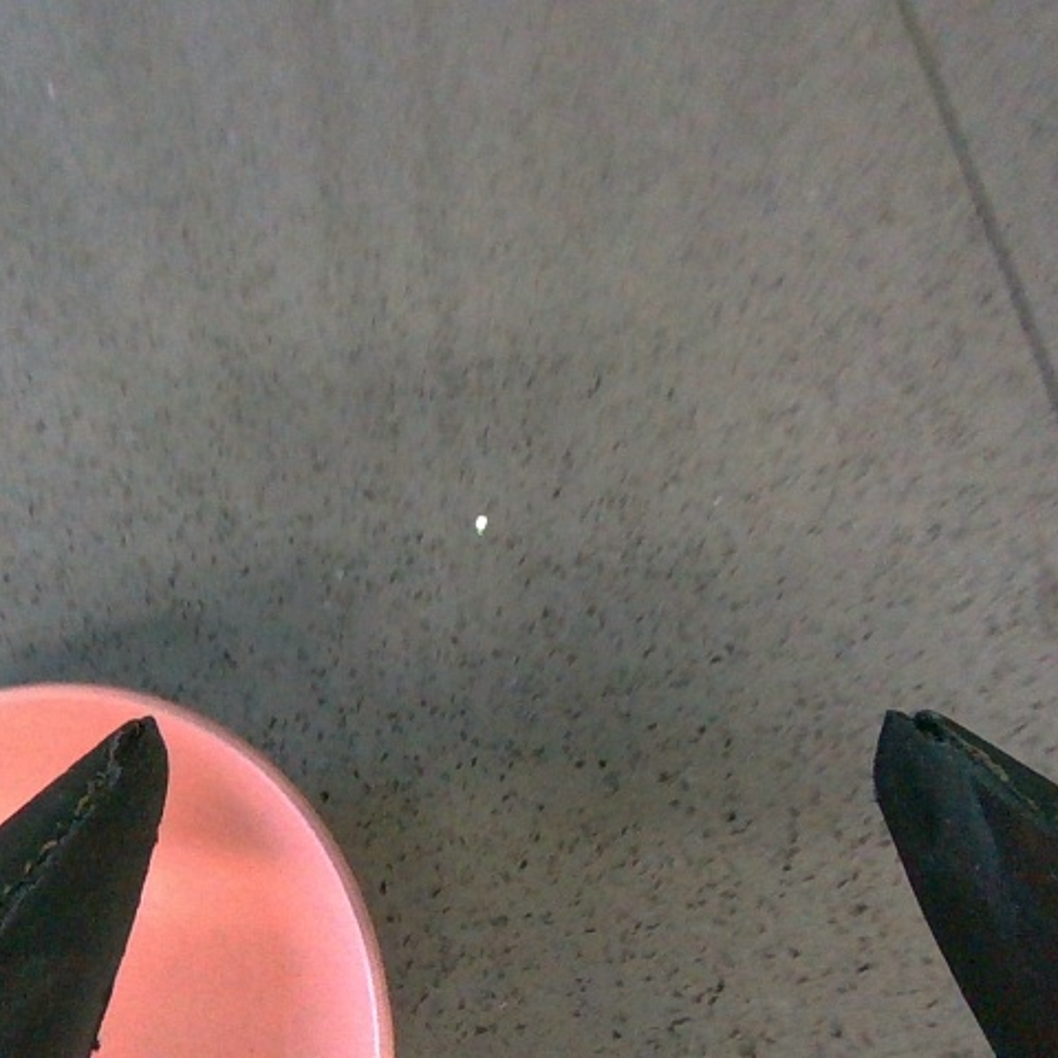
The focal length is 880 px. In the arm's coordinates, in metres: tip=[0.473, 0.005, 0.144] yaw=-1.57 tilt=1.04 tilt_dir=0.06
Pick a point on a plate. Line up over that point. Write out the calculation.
Plate: at (252, 957)
Spot straight below the gripper: (494, 883)
Error right in the image: about -0.054 m
Error up in the image: about -0.016 m
Image right, in the arm's axes = (cos(yaw), sin(yaw)) = (cos(-1.57), sin(-1.57)) = (0.001, -1.000)
Image up, in the arm's axes = (-sin(yaw), cos(yaw)) = (1.000, 0.001)
Move = error right * image right + error up * image up = -0.054 * (0.001, -1.000) + (-0.016) * (1.000, 0.001) = (-0.016, 0.054) m
Target = tip + move = (0.473, 0.005) + (-0.016, 0.054) = (0.457, 0.059) m
Distance to move = sqrt((-0.016)^2 + 0.054^2) = 0.056 m
Already lined up (within 0.02 m)? 0.056 >= 0.02, so no
